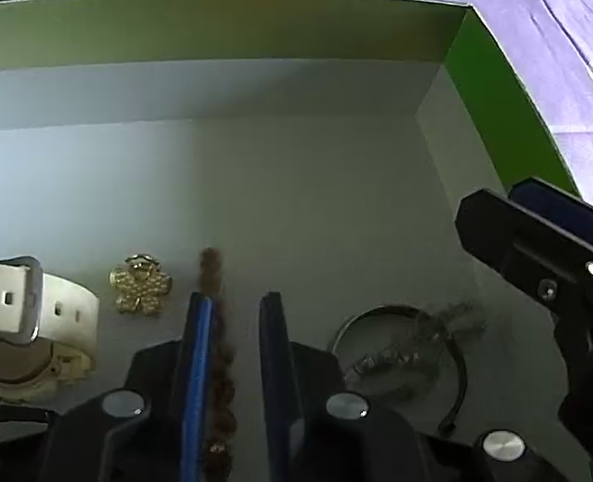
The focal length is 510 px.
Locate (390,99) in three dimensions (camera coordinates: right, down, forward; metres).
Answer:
(0.046, -0.067, 0.237)

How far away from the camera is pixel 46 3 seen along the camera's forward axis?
0.148 metres

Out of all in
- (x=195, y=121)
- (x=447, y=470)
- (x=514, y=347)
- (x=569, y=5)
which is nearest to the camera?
(x=447, y=470)

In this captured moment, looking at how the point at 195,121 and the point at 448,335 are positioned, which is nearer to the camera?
the point at 448,335

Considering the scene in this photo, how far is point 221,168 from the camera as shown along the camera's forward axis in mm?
216

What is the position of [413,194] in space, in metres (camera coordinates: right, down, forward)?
(0.054, -0.020, 0.232)

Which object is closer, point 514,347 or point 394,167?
point 514,347

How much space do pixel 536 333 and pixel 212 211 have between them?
0.139 meters

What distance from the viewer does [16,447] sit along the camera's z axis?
7.1 cm

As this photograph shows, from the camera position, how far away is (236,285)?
19.5 centimetres

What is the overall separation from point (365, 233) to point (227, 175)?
6.4 cm

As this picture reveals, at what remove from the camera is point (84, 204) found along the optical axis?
195 millimetres

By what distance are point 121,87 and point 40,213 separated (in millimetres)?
62

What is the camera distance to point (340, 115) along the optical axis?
24.1cm

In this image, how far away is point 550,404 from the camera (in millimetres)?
169

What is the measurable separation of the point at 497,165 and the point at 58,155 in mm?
185

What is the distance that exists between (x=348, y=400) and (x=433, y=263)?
142mm

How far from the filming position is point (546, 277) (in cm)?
11.3

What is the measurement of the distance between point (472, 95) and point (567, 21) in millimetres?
245

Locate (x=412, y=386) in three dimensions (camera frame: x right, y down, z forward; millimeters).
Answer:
(45, 56, 188)

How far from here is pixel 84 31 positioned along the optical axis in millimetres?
164

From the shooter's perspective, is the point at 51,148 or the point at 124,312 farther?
the point at 51,148

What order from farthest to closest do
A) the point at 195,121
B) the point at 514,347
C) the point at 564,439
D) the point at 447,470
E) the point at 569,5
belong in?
the point at 569,5 > the point at 195,121 > the point at 514,347 > the point at 564,439 > the point at 447,470
